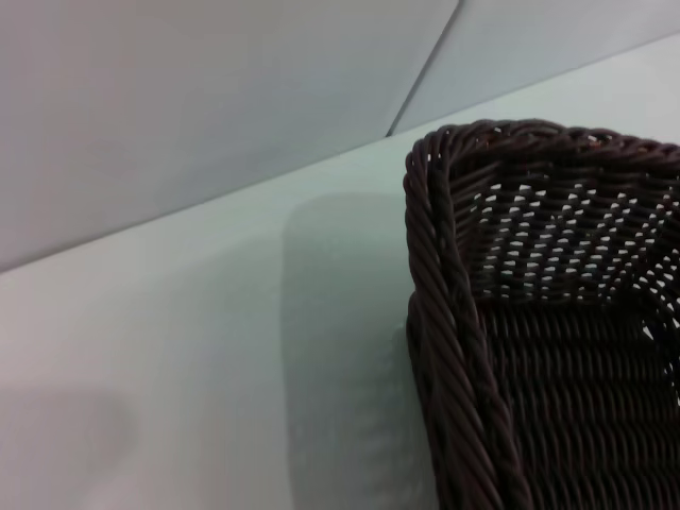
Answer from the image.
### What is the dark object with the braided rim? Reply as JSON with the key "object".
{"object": "basket"}

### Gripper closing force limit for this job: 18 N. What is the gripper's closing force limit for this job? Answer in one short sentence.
The gripper's closing force limit is 18 N.

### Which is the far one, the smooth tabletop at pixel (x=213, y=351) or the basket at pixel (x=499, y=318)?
the basket

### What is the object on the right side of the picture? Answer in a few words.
A dark brown woven basket

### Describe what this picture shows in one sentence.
An empty dark brown woven basket sits on a plain white surface, with pale panels behind it.

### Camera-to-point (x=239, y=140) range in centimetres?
29.6 centimetres

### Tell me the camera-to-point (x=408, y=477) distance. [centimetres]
29.4 centimetres

